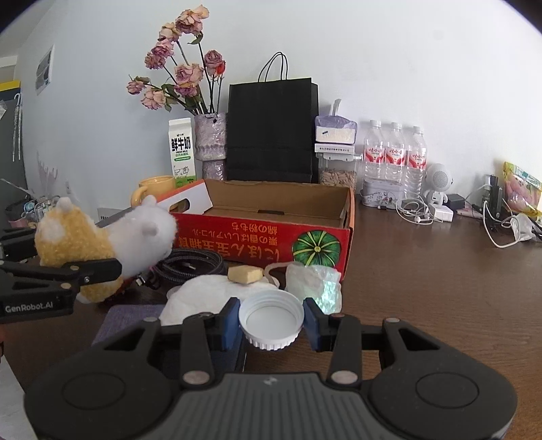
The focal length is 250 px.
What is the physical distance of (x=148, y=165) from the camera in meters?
0.964

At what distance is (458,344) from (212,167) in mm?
758

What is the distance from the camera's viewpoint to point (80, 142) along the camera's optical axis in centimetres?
107.1

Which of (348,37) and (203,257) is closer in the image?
(203,257)

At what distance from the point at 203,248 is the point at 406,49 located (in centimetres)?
77.1

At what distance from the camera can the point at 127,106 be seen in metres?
0.876

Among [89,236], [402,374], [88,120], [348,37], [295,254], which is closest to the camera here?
[402,374]

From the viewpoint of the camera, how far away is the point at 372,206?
0.602 metres

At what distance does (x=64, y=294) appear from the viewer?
0.110 metres

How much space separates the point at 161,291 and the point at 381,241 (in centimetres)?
36.4

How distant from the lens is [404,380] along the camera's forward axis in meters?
0.050

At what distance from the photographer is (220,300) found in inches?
7.89

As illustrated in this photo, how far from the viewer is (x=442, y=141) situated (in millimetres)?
577

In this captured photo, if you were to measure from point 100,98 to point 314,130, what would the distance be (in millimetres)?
1125

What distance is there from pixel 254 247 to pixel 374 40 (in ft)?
2.335

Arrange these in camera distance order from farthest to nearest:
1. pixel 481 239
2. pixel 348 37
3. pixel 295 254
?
pixel 348 37 → pixel 481 239 → pixel 295 254

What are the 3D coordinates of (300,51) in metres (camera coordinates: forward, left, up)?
(0.602, -0.089, 0.587)

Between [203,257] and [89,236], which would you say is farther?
[203,257]

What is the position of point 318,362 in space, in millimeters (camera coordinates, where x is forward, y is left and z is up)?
(199, -40, -102)

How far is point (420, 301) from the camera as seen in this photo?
26.5 cm

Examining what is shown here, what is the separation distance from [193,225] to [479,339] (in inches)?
15.28

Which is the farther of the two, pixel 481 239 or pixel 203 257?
pixel 481 239

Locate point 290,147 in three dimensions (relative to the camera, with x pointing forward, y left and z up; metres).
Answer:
(0.640, -0.049, 0.257)
